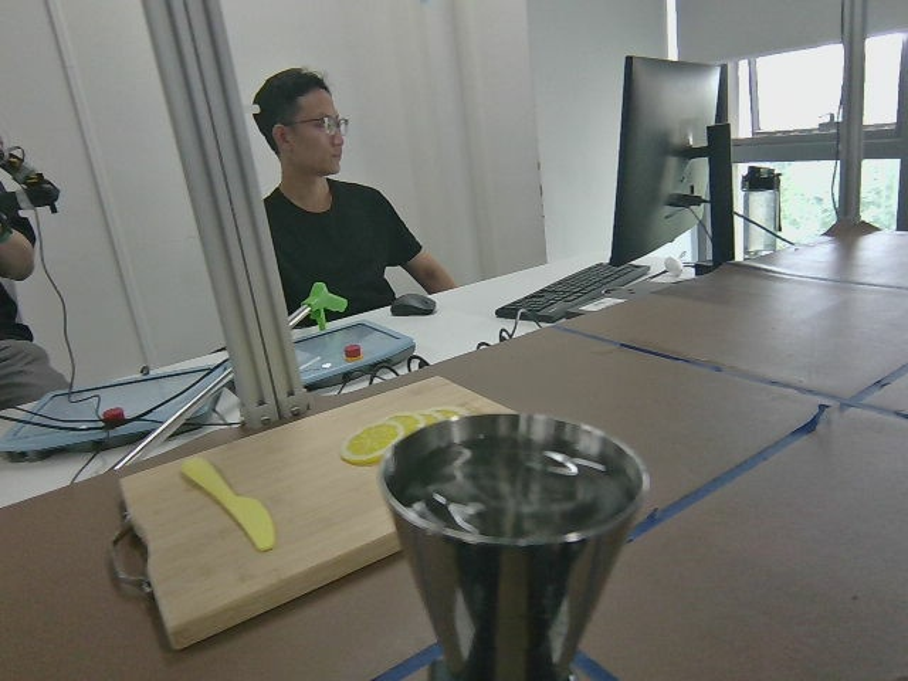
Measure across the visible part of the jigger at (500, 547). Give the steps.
True size ≈ 3.6 cm
Edges: (402, 547), (620, 547)
Size in the image = 620 - 402 = 218 px
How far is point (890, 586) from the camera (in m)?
0.370
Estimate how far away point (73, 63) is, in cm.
211.7
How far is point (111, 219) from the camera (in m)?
2.263
